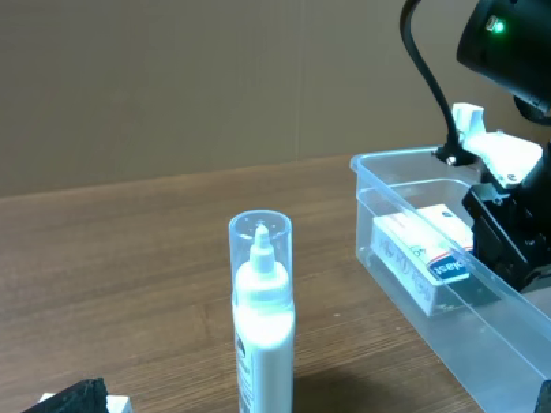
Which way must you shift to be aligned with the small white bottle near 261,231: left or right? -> left
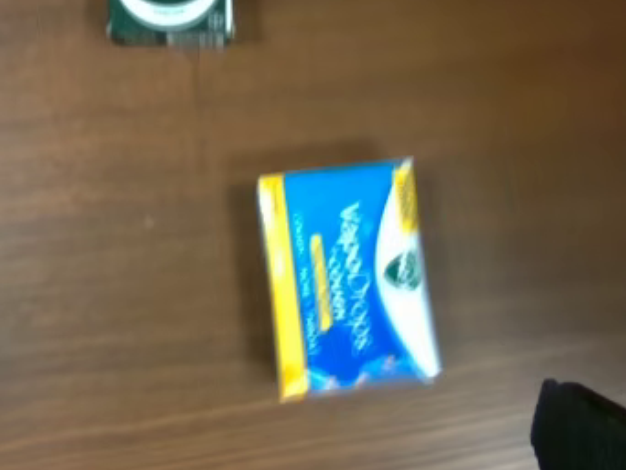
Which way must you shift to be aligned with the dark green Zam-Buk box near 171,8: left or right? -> left
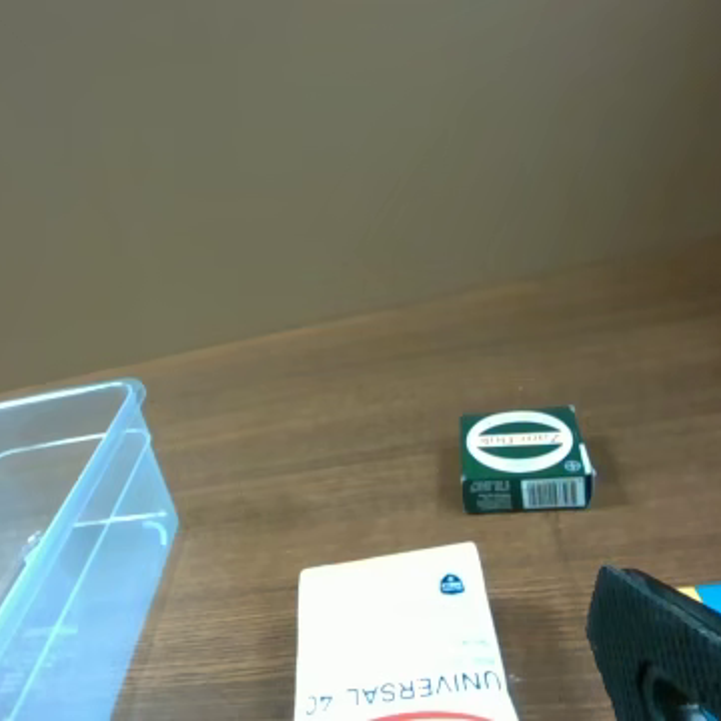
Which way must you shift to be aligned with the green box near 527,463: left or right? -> right
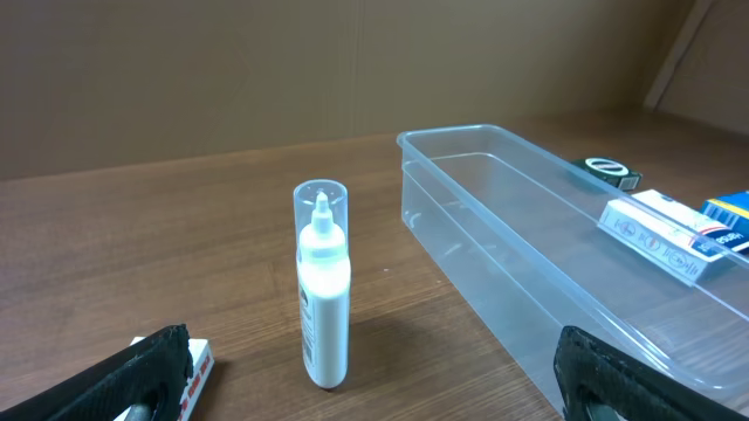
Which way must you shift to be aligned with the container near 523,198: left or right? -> right
